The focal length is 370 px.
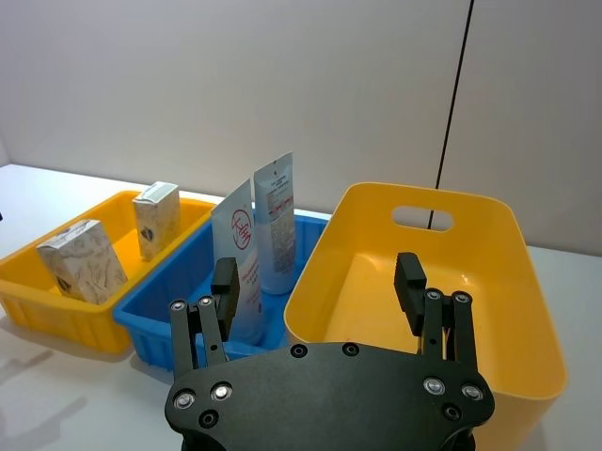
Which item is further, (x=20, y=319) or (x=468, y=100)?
(x=468, y=100)

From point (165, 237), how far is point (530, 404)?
44.3 centimetres

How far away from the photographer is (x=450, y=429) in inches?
3.87

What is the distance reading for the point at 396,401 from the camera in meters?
0.11

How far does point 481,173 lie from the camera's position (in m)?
0.58

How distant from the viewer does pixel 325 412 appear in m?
0.10

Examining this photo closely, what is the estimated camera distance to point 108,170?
0.79 metres

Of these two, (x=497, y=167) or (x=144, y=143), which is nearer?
(x=497, y=167)

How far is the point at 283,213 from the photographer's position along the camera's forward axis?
42.7 centimetres

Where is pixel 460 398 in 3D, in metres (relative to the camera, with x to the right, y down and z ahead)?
(0.045, 0.050, 0.105)

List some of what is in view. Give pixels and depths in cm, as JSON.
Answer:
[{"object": "beige carton", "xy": [155, 217], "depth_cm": 47.3}, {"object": "marbled box", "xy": [82, 261], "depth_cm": 39.3}]

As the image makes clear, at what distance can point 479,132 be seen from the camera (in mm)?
551

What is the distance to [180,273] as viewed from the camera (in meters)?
0.43

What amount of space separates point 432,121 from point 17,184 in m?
0.80

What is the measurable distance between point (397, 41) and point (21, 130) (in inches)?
31.86

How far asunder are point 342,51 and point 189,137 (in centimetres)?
32.4

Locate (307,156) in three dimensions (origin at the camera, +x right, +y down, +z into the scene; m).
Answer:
(0.008, -0.119, 0.647)

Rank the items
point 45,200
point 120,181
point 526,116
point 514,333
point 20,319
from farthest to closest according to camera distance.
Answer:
point 120,181
point 45,200
point 526,116
point 20,319
point 514,333
